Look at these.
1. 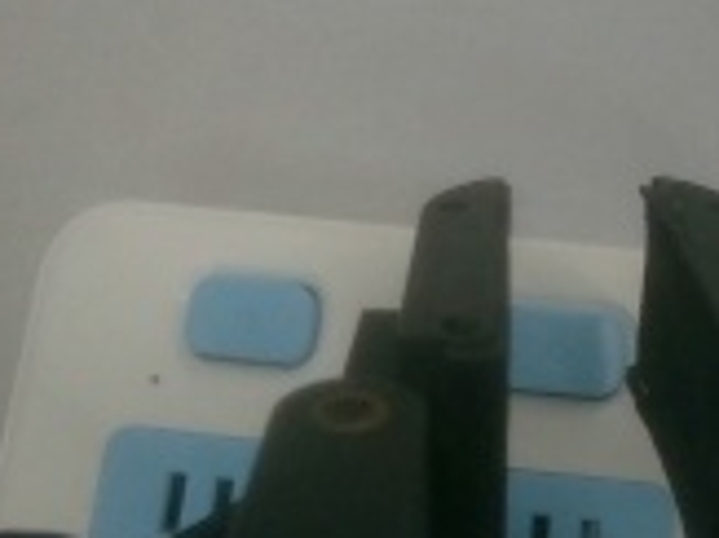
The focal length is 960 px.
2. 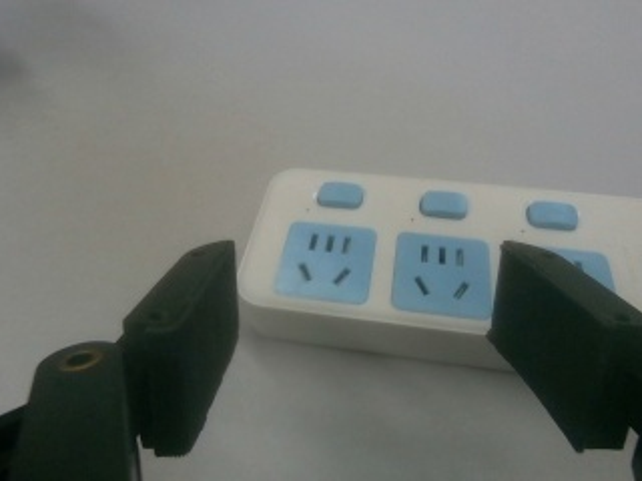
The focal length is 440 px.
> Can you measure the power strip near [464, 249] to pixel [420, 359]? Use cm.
About 4.6 centimeters.
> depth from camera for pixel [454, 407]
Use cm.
About 15.7 centimeters.
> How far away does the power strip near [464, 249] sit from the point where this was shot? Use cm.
About 16.2 centimeters.
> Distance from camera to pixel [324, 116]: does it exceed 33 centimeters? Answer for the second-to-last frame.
No.
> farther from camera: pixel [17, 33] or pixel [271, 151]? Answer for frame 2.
Pixel [17, 33].
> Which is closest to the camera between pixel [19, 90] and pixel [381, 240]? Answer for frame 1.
Pixel [381, 240].
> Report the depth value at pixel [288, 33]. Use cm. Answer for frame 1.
About 17.5 centimeters.
